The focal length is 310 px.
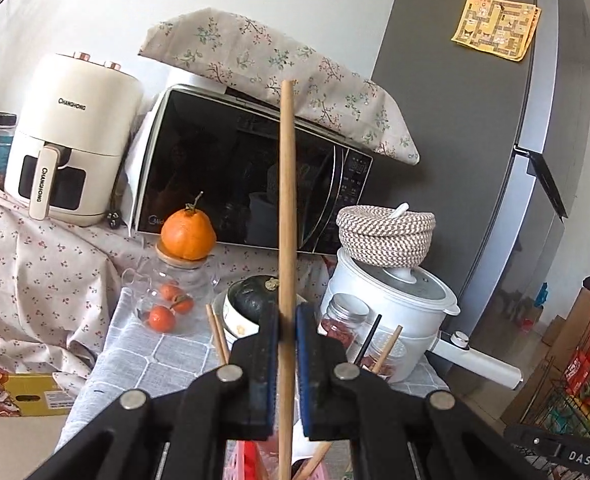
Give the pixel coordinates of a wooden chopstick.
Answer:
[285,199]

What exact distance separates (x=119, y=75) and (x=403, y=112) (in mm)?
734

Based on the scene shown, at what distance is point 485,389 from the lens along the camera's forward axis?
1.059 meters

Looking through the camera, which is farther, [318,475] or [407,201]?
[407,201]

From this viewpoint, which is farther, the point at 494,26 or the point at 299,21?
the point at 299,21

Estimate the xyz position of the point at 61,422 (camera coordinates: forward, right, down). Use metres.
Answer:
(0.437, -0.492, 0.395)

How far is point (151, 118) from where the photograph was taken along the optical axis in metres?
0.446

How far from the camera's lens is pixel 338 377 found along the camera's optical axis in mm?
76

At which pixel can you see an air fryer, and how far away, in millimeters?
[73,138], 396 millimeters

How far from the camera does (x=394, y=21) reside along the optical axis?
83.5 centimetres

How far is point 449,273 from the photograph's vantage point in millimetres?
661

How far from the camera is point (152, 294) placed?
420 mm

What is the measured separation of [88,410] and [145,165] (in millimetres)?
365

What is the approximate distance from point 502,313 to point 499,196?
35.9cm

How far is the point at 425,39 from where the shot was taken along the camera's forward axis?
737 mm

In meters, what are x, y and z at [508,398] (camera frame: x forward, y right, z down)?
(1.017, 0.960, 0.714)

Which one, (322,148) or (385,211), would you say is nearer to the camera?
(385,211)

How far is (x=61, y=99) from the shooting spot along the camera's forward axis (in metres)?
0.360

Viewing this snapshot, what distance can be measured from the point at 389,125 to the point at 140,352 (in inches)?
24.57

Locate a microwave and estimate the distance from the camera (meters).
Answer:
(250, 178), 0.545 meters
